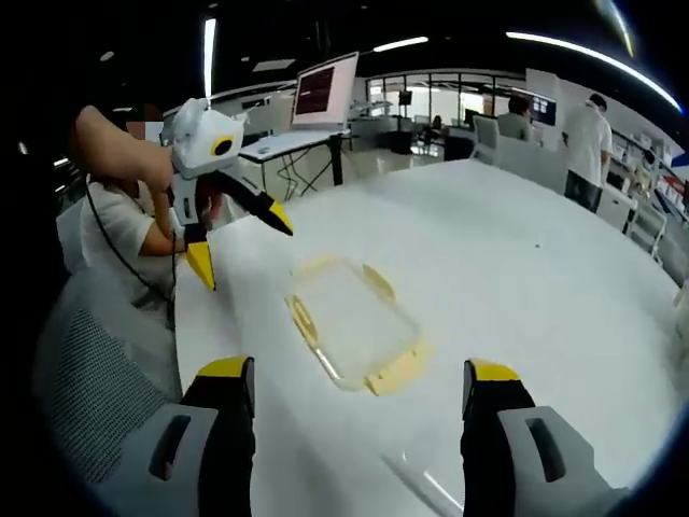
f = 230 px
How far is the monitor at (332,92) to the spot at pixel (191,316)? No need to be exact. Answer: I'd say 67 cm.
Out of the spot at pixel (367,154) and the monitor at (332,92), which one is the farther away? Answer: The spot at pixel (367,154), by depth.
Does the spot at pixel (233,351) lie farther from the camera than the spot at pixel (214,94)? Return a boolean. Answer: false
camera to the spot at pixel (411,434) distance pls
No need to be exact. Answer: 15 cm or so.
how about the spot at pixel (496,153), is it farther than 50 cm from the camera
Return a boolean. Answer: true
